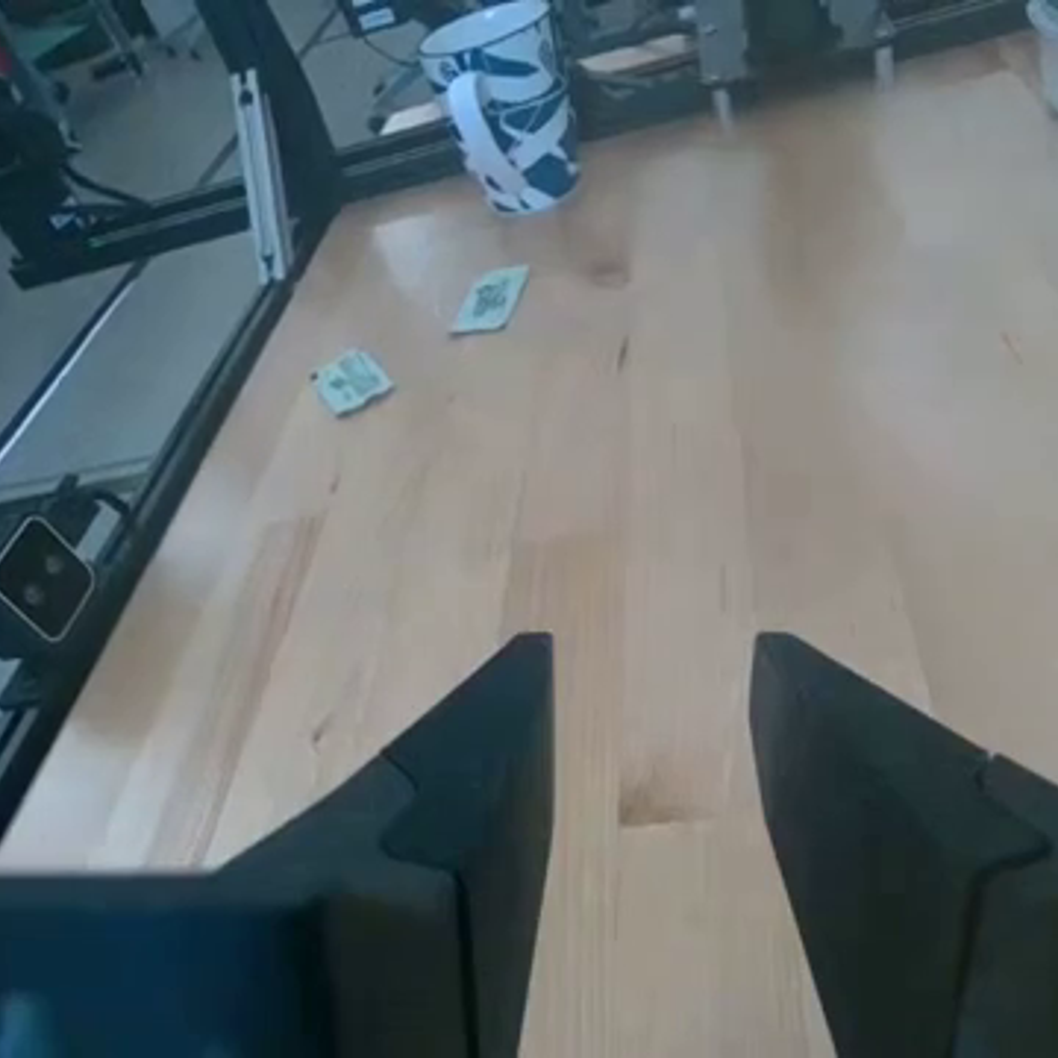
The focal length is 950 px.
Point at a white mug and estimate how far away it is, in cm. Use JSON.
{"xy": [509, 104], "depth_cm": 57.3}
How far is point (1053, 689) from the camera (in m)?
0.270
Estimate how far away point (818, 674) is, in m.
0.091
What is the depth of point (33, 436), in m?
2.442
